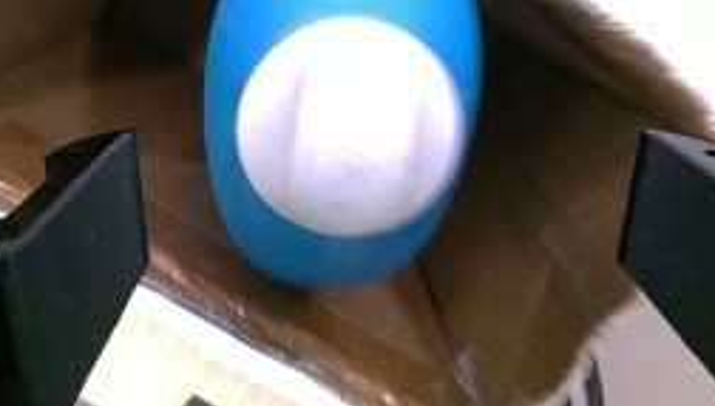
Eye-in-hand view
1. Are the camera and the spot at pixel column 7, row 112 more than 9 centimeters apart?
yes
2. Which is farther out, the spot at pixel column 483, row 265 or the bottle at pixel column 344, row 149?
Of the pair the spot at pixel column 483, row 265 and the bottle at pixel column 344, row 149, the one farther out is the spot at pixel column 483, row 265.
3. What's the distance to the spot at pixel column 185, row 72 from the camera position, in cm?
The spot at pixel column 185, row 72 is at a depth of 25.6 centimeters.
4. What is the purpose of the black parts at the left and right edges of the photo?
Gripping and holding objects.
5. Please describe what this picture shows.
A rounded blue object with a white end sits inside an open brown box, viewed between two black gripper fingers.
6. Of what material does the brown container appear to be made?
It appears to be cardboard.
